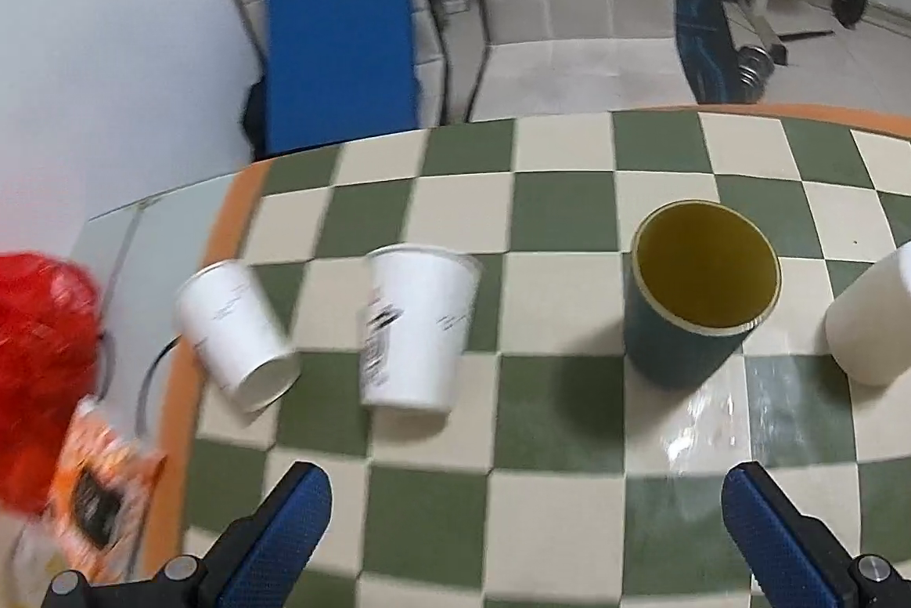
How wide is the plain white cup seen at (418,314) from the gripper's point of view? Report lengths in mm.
around 60 millimeters

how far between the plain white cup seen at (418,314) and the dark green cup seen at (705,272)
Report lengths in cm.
around 15.7 centimeters

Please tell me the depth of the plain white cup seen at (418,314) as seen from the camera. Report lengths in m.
around 0.259 meters

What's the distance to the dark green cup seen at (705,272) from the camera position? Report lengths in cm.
around 24.3 centimeters

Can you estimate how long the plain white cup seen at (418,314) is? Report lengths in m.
around 0.091 meters

